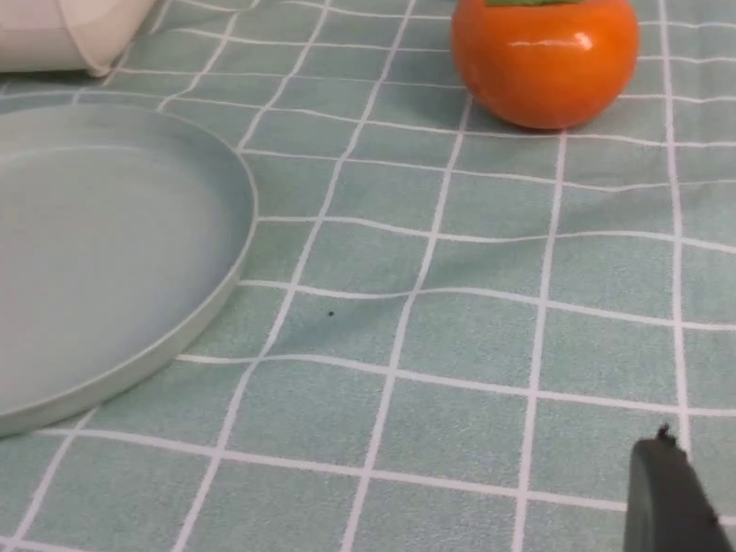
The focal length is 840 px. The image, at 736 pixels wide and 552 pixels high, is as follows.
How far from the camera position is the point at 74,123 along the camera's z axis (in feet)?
1.318

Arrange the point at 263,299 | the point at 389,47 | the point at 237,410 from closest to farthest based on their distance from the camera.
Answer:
the point at 237,410
the point at 263,299
the point at 389,47

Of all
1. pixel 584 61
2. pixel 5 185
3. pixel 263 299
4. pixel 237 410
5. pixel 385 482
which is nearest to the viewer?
pixel 385 482

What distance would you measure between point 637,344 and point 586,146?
0.126 meters

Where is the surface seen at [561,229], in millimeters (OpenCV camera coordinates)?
(78, -19, 337)

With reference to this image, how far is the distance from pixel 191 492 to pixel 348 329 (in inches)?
3.16

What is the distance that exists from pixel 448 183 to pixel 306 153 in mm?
70

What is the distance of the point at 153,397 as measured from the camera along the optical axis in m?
0.288

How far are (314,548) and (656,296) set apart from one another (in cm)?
15.3

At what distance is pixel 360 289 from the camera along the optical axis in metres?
0.323

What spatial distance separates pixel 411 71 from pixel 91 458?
0.264 meters

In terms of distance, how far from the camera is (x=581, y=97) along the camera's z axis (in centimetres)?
36.6

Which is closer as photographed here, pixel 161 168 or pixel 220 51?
pixel 161 168

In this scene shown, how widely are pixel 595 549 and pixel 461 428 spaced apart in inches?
2.24

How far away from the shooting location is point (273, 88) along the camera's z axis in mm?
440

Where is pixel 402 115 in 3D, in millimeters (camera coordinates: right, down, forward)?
(17, -78, 413)

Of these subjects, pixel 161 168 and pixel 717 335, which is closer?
pixel 717 335

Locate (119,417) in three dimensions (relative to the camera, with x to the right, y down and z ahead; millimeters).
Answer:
(-81, 47, 283)

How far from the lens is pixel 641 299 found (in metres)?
0.302

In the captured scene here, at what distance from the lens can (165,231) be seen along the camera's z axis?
0.353 meters

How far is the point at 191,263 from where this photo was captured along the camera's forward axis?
0.335 metres

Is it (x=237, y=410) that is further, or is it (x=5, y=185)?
(x=5, y=185)

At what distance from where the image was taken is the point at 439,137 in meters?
0.396
